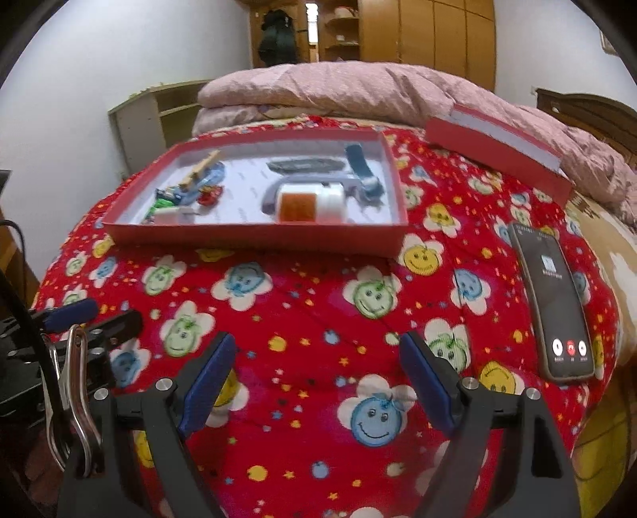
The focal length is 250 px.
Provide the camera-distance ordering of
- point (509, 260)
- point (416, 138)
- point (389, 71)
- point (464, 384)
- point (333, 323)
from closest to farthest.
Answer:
point (464, 384), point (333, 323), point (509, 260), point (416, 138), point (389, 71)

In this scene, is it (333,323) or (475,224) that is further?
(475,224)

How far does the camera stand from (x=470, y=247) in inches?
6.77

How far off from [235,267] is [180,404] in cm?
11.6

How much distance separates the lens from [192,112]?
1.409 m

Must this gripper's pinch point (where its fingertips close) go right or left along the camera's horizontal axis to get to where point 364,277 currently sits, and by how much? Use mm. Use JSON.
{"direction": "right", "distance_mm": 29}

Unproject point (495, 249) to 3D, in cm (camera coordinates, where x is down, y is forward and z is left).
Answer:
(-1.6, 17.2, -15.2)

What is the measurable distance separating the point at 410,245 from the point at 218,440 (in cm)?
18.2

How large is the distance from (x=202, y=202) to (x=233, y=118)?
660 mm

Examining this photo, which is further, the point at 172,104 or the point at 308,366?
the point at 172,104

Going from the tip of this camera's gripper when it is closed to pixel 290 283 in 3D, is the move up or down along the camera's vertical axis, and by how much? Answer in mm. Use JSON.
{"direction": "up", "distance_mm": 26}

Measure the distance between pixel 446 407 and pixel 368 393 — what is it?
5.5 centimetres

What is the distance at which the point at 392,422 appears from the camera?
4.01 inches

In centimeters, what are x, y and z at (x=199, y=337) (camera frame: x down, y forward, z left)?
(4.3, 13.4, 7.4)

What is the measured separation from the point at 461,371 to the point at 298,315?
102 mm

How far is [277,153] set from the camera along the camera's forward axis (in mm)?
282

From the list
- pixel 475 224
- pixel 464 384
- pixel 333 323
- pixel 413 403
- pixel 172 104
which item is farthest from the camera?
pixel 172 104

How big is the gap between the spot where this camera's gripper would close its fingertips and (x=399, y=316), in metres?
0.050

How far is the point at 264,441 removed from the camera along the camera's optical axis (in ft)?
0.319

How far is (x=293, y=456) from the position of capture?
9.2cm

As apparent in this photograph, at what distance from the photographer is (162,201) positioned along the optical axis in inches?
7.50

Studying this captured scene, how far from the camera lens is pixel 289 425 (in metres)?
0.103

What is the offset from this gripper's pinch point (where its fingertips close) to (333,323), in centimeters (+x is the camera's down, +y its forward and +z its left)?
(-0.4, 1.2, -0.7)

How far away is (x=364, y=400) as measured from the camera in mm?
111

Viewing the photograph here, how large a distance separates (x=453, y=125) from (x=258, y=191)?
0.327 metres

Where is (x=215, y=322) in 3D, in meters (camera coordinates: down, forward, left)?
(0.034, 0.140, 0.064)

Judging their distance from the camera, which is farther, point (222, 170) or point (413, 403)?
point (222, 170)
